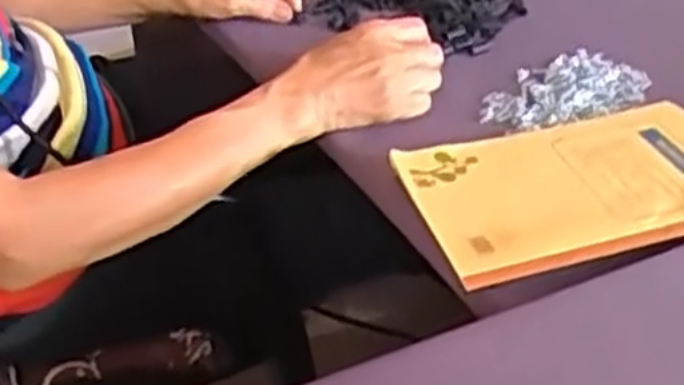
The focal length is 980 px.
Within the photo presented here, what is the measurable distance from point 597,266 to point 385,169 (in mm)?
191

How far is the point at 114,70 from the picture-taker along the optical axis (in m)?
1.042

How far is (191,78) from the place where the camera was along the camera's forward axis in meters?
1.009

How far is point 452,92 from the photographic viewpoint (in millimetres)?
749

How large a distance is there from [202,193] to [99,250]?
8.0 cm

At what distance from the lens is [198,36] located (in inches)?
37.21

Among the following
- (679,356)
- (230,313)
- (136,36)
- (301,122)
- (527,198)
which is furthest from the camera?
(136,36)

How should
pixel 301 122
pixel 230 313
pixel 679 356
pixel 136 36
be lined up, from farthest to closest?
pixel 136 36
pixel 230 313
pixel 301 122
pixel 679 356

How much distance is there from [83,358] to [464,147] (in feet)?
1.205

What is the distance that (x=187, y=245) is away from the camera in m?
0.743

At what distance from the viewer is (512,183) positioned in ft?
2.104

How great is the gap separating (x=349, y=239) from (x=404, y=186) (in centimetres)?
18.2

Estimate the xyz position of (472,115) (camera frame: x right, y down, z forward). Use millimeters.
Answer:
(96, -56, 731)

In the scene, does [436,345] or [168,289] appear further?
[168,289]

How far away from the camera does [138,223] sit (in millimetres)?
655

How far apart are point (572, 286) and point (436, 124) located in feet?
0.713

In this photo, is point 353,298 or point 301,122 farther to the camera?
point 353,298

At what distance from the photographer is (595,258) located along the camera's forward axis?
56.4 cm

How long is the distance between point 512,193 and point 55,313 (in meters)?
0.386

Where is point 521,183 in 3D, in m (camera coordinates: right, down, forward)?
(0.116, -0.005, 0.641)

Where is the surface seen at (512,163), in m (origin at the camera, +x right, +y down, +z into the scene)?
(0.114, -0.019, 0.662)

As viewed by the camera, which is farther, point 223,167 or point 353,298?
point 353,298

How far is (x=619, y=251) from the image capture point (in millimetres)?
568
